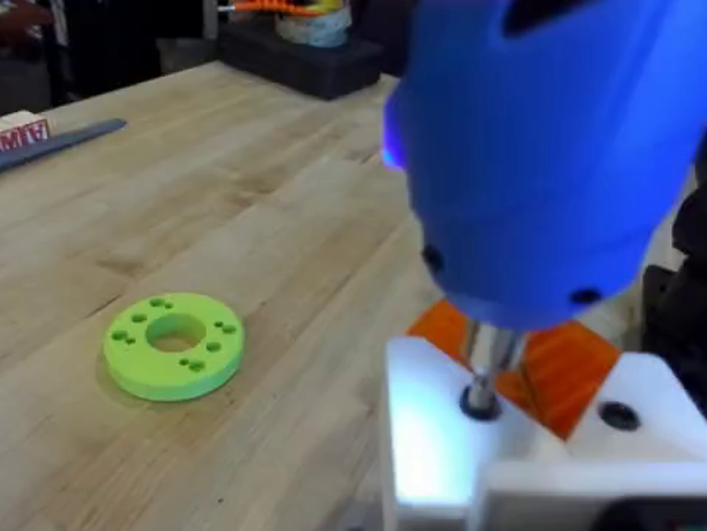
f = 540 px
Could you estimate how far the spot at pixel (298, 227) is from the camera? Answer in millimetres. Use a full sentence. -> The range from the camera to the spot at pixel (298, 227) is 523 millimetres.
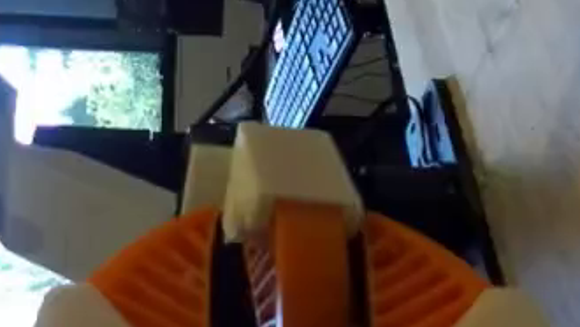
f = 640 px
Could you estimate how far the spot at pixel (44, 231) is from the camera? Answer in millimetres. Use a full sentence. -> The range from the camera to the spot at pixel (44, 231) is 285 millimetres.
